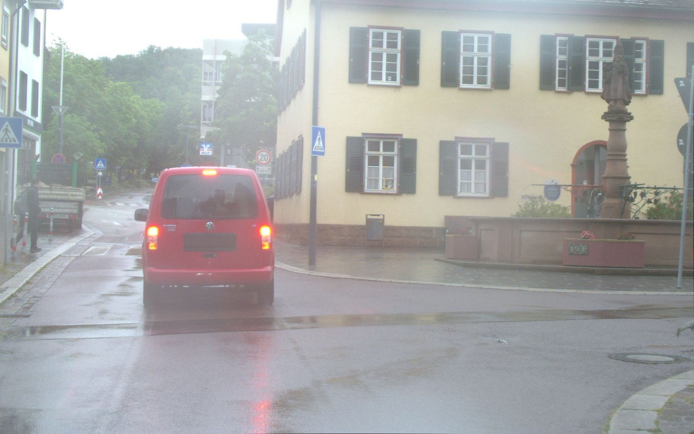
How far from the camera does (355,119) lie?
34.8 m

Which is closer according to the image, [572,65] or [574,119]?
[574,119]

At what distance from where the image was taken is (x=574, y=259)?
78.2 ft

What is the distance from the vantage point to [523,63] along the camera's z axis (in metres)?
35.4

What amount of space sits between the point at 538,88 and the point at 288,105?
12480 millimetres

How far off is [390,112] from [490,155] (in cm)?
313

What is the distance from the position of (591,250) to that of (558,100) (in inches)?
497

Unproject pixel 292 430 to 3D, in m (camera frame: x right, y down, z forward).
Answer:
(-0.34, 1.43, 8.18)

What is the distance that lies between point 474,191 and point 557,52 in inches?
182

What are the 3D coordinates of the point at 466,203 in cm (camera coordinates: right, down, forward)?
(345, -27, 3508)

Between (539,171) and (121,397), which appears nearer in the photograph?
(121,397)

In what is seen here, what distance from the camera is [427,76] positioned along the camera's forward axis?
34894mm

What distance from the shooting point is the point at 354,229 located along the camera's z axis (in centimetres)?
3468

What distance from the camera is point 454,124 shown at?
35121 mm

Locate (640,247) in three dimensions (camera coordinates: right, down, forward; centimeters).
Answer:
(559, 65, 2340)

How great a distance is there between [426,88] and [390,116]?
1.30m

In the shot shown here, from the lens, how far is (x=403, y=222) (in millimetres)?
34881

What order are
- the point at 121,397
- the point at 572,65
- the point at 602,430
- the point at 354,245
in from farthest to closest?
the point at 572,65
the point at 354,245
the point at 121,397
the point at 602,430

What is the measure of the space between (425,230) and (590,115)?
585cm

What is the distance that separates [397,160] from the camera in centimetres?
3997

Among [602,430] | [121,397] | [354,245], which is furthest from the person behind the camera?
[354,245]

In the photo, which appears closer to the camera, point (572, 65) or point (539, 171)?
point (539, 171)

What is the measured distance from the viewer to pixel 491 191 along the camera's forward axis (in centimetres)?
3538
